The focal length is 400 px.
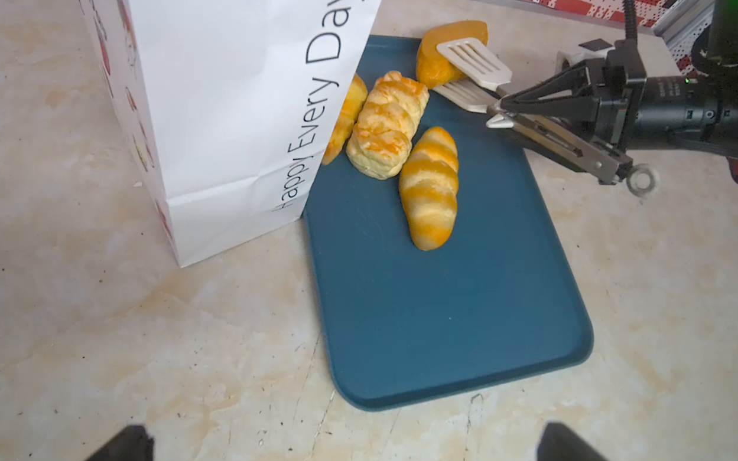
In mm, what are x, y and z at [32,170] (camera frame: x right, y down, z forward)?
(-280, -47, 313)

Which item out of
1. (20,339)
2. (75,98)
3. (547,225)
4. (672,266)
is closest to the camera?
(20,339)

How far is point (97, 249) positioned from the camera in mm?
306

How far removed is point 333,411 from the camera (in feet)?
1.04

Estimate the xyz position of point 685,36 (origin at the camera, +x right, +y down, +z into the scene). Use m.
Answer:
(0.549, -0.317, 0.724)

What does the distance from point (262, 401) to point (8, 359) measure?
17.8 centimetres

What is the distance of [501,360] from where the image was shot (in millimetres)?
376

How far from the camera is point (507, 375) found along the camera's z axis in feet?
1.22

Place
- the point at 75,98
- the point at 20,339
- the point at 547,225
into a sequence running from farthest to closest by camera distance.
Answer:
the point at 547,225, the point at 75,98, the point at 20,339

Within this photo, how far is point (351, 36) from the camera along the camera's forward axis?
0.648ft

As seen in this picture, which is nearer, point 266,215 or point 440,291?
point 266,215

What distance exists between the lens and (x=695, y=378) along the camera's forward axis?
441 millimetres

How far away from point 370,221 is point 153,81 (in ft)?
0.84

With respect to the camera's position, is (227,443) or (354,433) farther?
(354,433)

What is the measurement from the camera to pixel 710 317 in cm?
48.3

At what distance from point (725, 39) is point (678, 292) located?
0.27 metres

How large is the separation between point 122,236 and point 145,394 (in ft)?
0.39

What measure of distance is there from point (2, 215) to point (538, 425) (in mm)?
474

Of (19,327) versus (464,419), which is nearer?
(19,327)

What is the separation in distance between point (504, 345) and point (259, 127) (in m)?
0.29

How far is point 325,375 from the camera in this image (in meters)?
0.33

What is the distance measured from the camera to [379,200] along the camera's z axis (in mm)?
400

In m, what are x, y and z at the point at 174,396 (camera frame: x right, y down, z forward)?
(-0.143, 0.114, 0.287)
